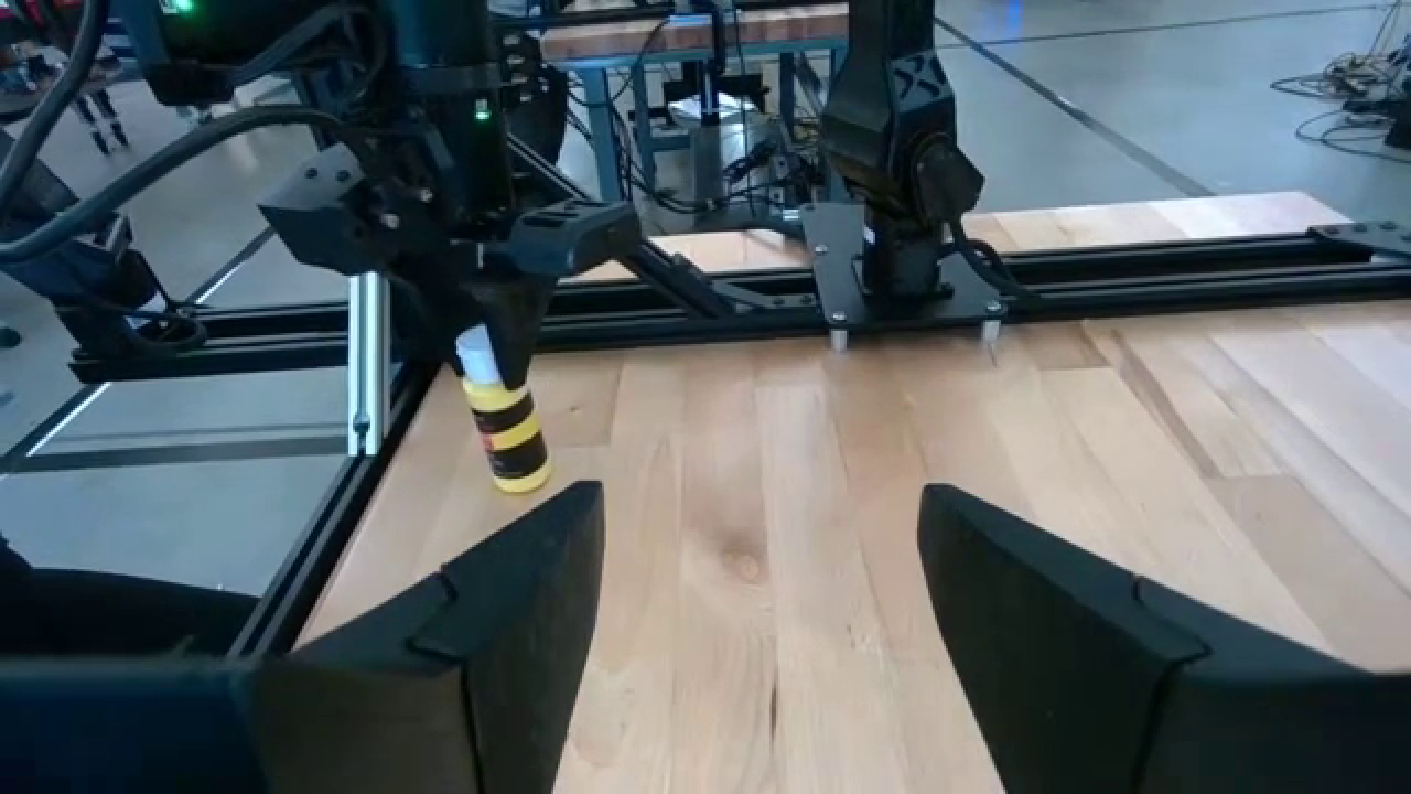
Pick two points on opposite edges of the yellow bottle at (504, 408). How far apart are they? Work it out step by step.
Actual span ≈ 3.2 cm
Endpoints: (475, 418), (532, 399)
Span in the image = √((532 − 475)² + (418 − 399)²) = 60 px
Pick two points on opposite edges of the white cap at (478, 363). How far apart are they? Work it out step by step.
Actual span ≈ 3.0 cm
Endpoints: (468, 330), (485, 385)
Span in the image = √((485 − 468)² + (385 − 330)²) = 58 px
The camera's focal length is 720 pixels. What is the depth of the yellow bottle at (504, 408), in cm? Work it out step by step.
Depth = focal length × actual span / span in the image = 720 × 3.2 / 60 = 38.4 cm
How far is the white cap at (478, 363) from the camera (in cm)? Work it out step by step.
Depth = focal length × actual span / span in the image = 720 × 3.0 / 58 = 37.2 cm
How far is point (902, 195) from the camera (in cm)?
45.7
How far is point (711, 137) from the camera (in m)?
2.91
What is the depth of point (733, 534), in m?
0.38
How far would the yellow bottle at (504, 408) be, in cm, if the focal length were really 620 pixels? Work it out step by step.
Depth = focal length × actual span / span in the image = 620 × 3.2 / 60 = 33.1 cm
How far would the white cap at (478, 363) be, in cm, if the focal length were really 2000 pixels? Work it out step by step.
Depth = focal length × actual span / span in the image = 2000 × 3.0 / 58 = 103.4 cm
